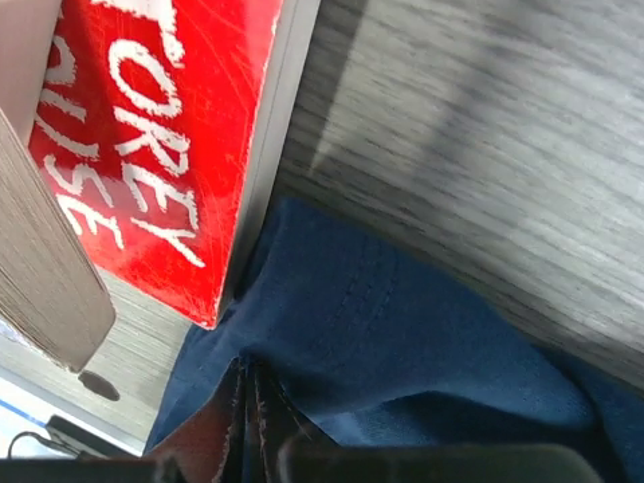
How far off are the gripper fingertips from the red book at column 173, row 130? Reply in plain English.
=> Close to 8.2 cm.
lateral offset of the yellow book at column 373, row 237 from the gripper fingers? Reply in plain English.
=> This photo doesn't show any yellow book.
